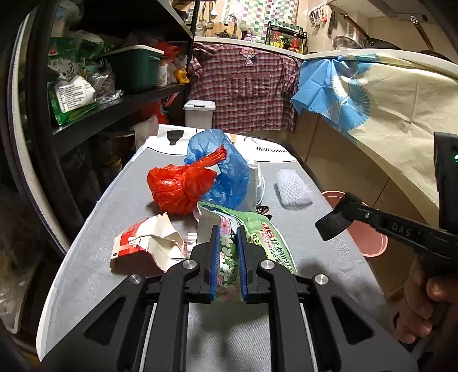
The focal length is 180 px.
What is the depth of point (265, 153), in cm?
52.5
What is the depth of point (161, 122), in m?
0.836
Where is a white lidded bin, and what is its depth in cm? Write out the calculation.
Position in the image: (198, 113)
Endpoints: (184, 112), (213, 115)
Span in pixels = √((213 − 184)² + (115 − 112)²) = 29 px
Actual span ≈ 17.5 cm
Depth = focal length × actual span ÷ span in pixels = 180 × 17.5 ÷ 29 = 108.6 cm
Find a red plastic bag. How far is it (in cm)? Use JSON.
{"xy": [177, 186], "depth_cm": 25.0}
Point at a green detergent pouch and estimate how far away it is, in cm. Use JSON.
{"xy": [257, 237], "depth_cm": 12.9}
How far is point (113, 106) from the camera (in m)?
0.295
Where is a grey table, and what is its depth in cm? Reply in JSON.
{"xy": [94, 229], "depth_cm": 20.7}
